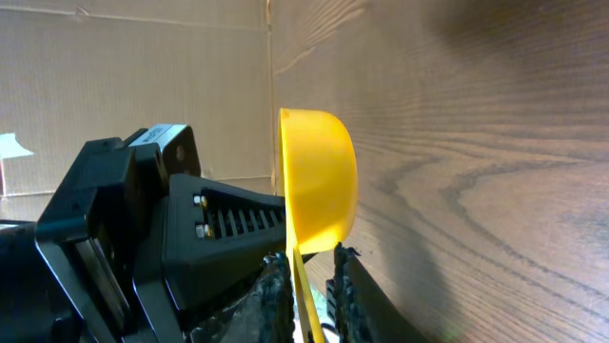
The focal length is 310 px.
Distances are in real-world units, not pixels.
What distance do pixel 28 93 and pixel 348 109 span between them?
2.190ft

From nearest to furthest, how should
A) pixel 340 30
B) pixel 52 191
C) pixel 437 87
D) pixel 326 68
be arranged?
pixel 437 87
pixel 340 30
pixel 326 68
pixel 52 191

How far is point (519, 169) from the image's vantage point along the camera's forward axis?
214 mm

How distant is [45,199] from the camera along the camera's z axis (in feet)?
2.168

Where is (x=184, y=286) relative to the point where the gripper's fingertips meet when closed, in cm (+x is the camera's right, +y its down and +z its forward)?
(-3.9, 0.4, 0.9)

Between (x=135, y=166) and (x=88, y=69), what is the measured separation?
71.2 centimetres

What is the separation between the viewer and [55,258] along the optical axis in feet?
0.278

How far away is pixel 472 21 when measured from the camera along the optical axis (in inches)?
9.51

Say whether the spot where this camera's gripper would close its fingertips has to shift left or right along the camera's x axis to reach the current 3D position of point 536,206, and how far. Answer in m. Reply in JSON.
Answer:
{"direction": "right", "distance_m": 0.157}

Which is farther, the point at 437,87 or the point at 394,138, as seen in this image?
the point at 394,138

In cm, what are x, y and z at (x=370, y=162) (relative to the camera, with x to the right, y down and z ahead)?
(8.8, -1.0, 39.4)

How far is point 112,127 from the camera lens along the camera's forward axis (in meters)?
0.694

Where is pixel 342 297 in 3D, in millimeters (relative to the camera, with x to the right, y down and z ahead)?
(9, 29, 70)

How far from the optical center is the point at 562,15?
0.603 feet

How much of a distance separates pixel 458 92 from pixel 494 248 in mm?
128

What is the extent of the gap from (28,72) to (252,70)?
471 millimetres

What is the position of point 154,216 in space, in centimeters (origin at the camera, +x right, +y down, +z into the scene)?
(-5.7, 1.8, 11.9)

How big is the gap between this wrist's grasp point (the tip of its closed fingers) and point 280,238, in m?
0.033

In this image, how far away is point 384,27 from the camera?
34.9 centimetres

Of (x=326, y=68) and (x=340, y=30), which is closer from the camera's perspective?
(x=340, y=30)

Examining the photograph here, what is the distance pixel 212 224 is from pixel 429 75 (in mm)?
249

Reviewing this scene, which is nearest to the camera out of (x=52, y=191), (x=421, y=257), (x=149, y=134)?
(x=149, y=134)

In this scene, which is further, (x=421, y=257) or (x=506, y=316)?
(x=421, y=257)

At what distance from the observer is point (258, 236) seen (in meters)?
0.124

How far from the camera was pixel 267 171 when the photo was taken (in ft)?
2.721

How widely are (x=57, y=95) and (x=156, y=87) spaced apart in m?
0.197

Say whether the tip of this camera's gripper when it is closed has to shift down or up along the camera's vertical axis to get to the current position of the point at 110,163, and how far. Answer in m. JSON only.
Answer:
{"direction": "up", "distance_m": 0.037}
